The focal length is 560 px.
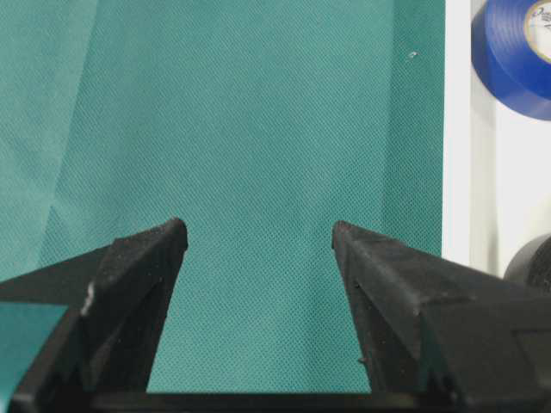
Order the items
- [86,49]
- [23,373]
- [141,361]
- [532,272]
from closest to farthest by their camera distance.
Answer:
[23,373] < [141,361] < [532,272] < [86,49]

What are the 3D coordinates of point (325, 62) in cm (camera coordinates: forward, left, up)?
(26.9, -2.6, 7.3)

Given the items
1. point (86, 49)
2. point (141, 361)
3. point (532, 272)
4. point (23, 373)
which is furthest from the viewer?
point (86, 49)

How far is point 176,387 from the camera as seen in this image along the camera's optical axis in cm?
22.8

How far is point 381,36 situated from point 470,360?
225 millimetres

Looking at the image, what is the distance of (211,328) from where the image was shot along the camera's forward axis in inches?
9.26

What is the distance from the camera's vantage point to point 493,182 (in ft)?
0.855

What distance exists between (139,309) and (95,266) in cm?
2.3

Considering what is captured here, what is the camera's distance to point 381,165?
259 millimetres

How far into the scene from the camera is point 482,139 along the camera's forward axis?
265 mm

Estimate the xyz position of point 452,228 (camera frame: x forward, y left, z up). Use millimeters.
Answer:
(212, -68, -5)

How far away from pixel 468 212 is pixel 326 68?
0.101 meters

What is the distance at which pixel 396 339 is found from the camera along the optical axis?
0.394 ft

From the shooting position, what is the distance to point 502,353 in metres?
0.079

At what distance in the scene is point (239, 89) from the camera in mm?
262

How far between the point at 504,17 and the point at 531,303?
0.209 meters

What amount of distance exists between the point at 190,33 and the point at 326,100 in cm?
7.2

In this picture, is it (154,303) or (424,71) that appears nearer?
(154,303)

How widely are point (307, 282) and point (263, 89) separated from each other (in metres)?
0.093

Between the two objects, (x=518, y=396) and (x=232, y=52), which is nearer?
(x=518, y=396)

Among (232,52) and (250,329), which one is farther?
(232,52)

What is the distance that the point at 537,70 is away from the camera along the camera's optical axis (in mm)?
253

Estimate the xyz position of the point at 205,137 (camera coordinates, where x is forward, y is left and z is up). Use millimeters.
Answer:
(255, 30, 35)
